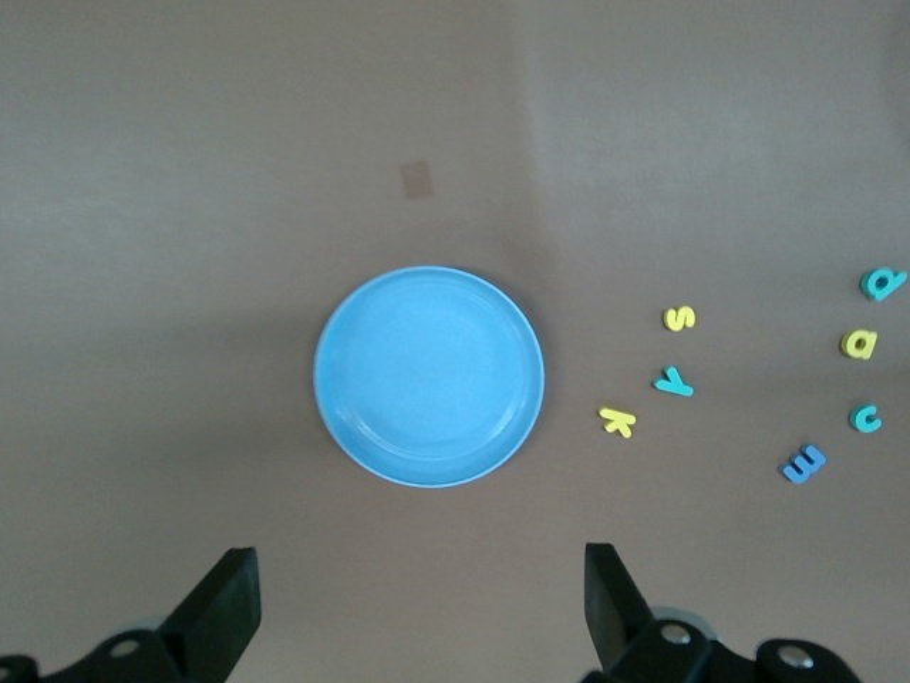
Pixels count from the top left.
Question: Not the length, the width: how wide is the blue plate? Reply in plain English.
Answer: 19.7 cm, roughly.

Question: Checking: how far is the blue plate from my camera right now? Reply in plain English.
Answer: It's 49.2 cm away.

